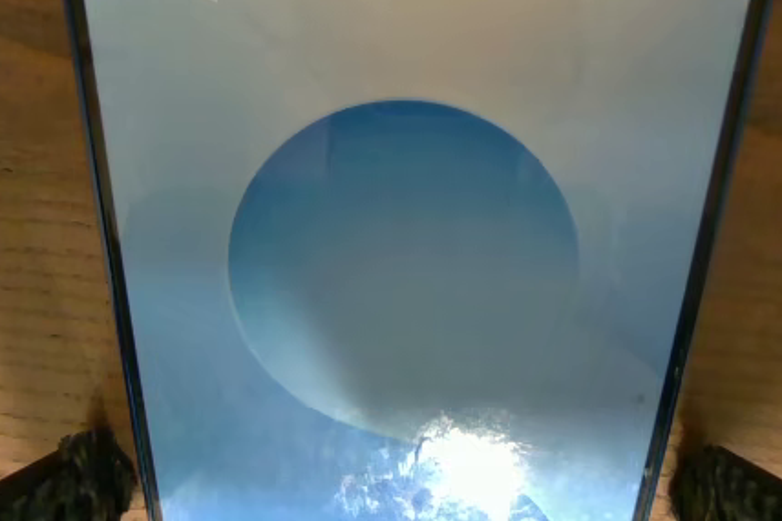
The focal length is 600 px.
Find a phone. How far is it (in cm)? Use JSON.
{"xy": [412, 123], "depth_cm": 6.8}
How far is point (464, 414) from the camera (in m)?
0.081
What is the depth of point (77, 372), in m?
0.089
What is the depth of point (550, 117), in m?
0.067
